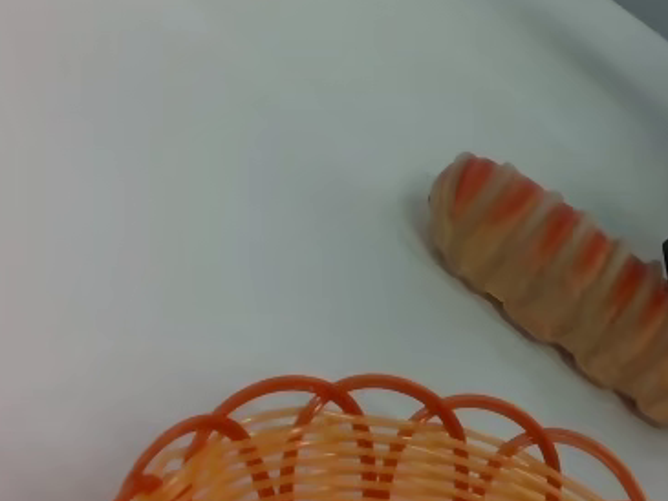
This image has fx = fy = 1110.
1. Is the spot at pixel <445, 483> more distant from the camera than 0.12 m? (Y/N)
Y
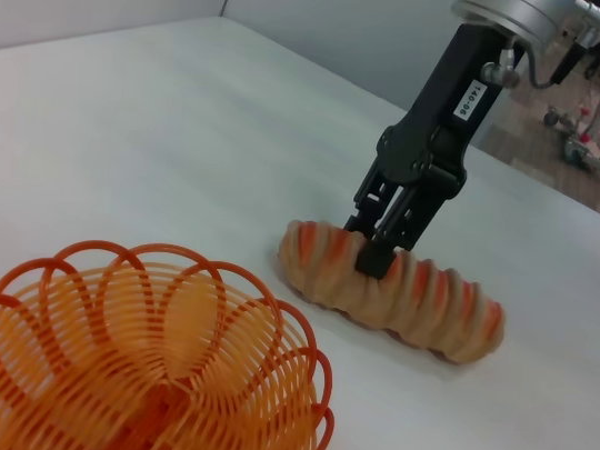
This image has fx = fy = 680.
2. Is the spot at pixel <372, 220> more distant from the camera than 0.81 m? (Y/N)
N
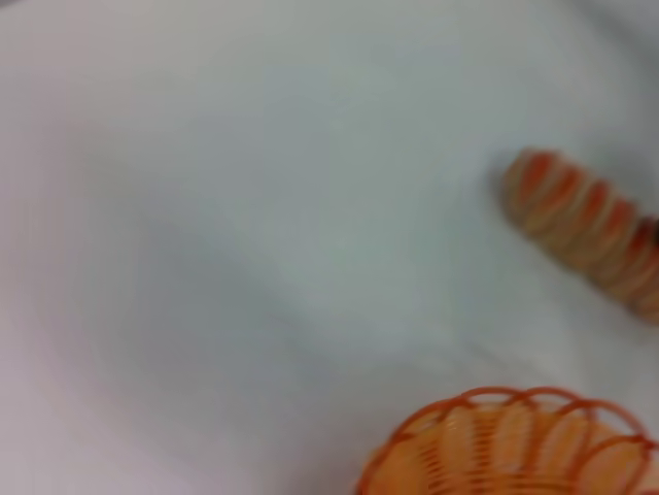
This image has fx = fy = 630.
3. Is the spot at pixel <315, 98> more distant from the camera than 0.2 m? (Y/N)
Y
